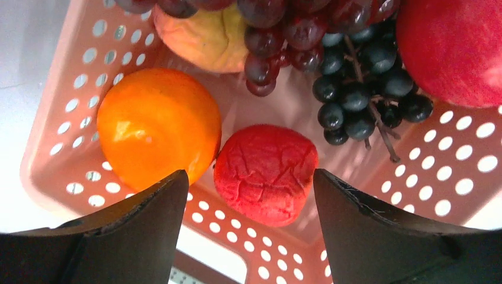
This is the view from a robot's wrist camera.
Suppose the orange at (159, 118) and the red apple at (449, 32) switched positions. On which side of the red apple would the orange at (159, 118) then be, right or left?

right

Looking at this photo's reflection in a mirror, which side of the picture is the orange at (159, 118) on, right or left?

right

To tow the red apple toward the nearer side edge of the picture, do you pull it left?

no

Taking x to grow rightward, would the offset dx = x_object - x_centre for the pink basket at (443, 183) be negative or positive?

positive

